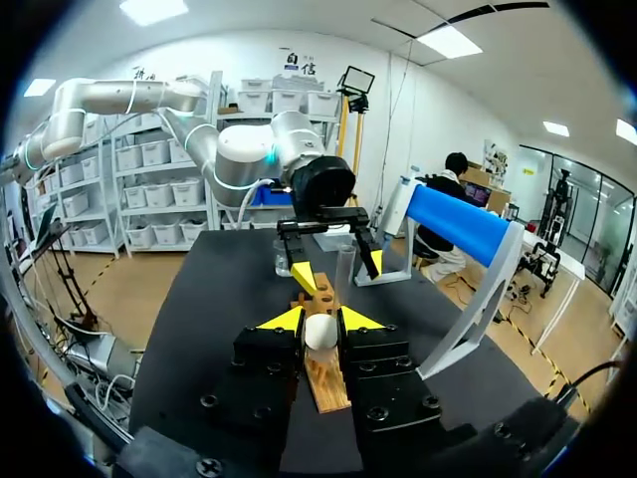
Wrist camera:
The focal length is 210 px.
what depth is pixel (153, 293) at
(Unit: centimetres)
129 centimetres.
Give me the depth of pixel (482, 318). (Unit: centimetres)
Roughly 28 centimetres.
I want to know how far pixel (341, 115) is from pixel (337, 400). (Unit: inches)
It comes to 75 inches.
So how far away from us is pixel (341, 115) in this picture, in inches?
65 inches, roughly.
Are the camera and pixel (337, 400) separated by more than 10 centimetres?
Yep.
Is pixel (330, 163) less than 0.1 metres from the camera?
Nope.
